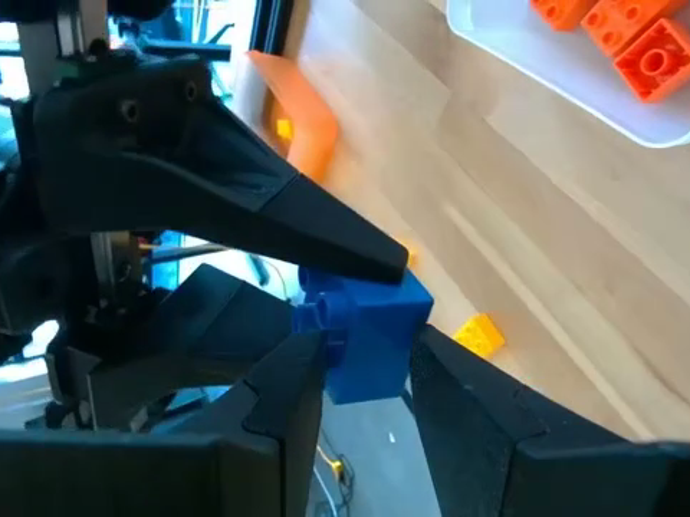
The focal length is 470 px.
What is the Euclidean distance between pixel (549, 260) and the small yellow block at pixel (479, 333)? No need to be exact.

Roughly 4 in.

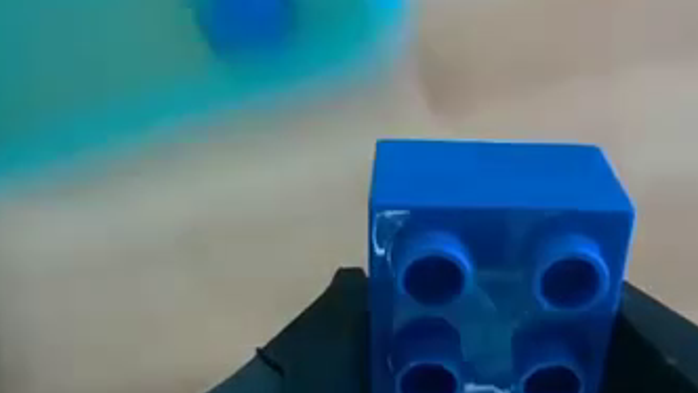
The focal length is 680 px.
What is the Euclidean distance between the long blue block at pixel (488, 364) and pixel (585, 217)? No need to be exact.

Roughly 1 in.

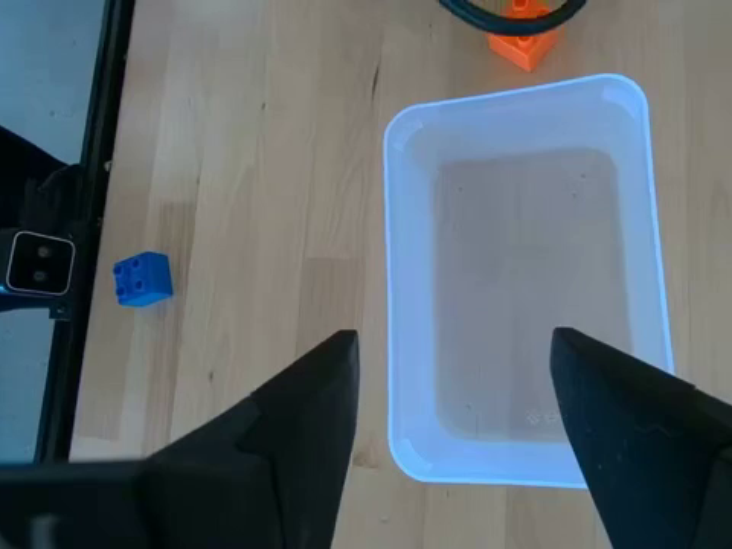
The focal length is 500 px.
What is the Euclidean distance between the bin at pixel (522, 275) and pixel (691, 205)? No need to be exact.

Roughly 4 in.

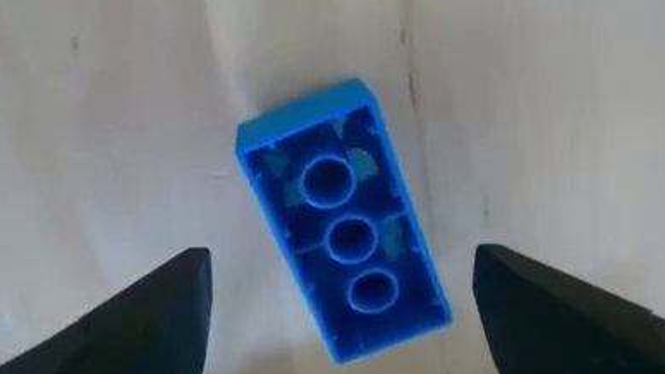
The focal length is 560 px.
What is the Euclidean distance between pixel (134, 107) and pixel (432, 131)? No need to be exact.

Roughly 3 in.

